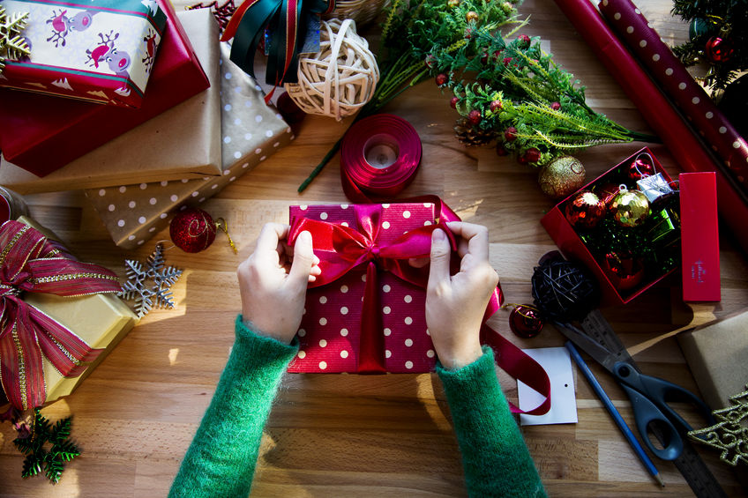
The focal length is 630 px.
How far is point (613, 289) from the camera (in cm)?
60.8
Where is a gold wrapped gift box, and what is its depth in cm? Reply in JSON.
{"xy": [84, 323], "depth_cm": 62.0}
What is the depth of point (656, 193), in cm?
61.0
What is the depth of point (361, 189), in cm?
66.2
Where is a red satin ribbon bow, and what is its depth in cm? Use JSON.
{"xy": [394, 260], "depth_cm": 57.1}
